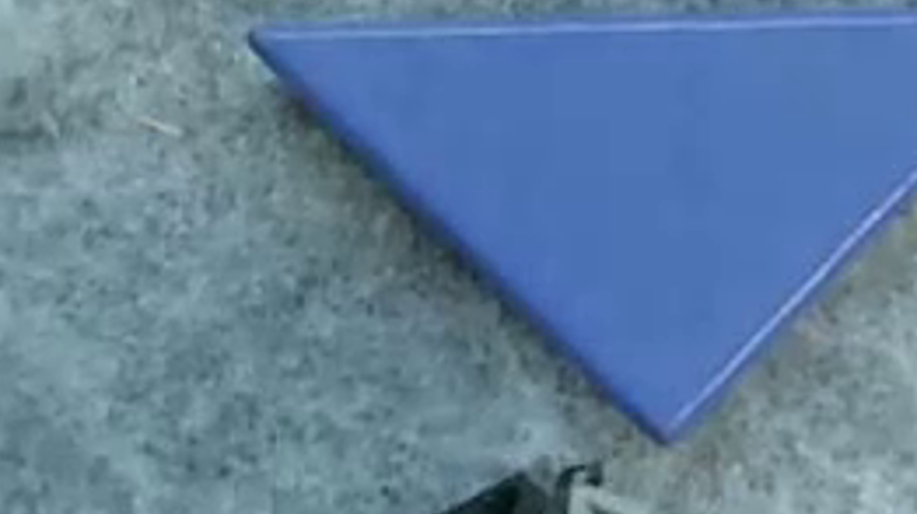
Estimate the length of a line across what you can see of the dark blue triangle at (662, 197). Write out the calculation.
Real size ~ 3.1 cm
Edge pixels: (659, 16), (667, 439)
Size in pixels = sqrt((667 - 659)**2 + (439 - 16)**2) = 423 px
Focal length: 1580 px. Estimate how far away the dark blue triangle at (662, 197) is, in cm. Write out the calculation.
Depth = focal length * real size / size in pixels = 1580 * 3.1 / 423 = 11.6 cm
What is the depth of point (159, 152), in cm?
12.9
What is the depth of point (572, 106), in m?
0.12
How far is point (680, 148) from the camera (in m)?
0.11
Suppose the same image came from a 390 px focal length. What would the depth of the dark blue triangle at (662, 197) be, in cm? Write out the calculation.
Depth = focal length * real size / size in pixels = 390 * 3.1 / 423 = 2.9 cm
